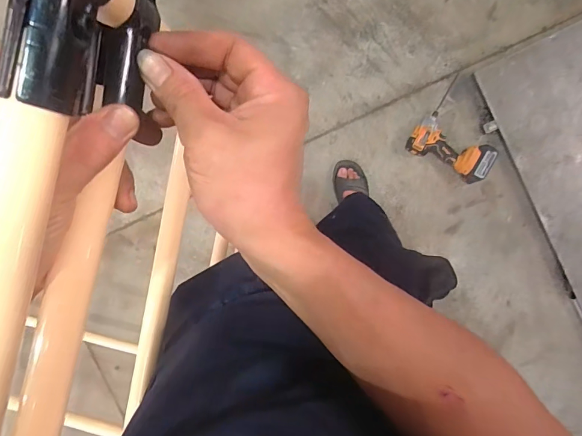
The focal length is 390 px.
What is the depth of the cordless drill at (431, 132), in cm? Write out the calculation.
Edges: (458, 77), (405, 144)
True size ≈ 28.6 cm
Size in pixels = √((458 - 405)² + (144 - 77)²) = 85 px
Depth = focal length · true size / size in pixels = 390 · 28.6 / 85 = 131.2 cm
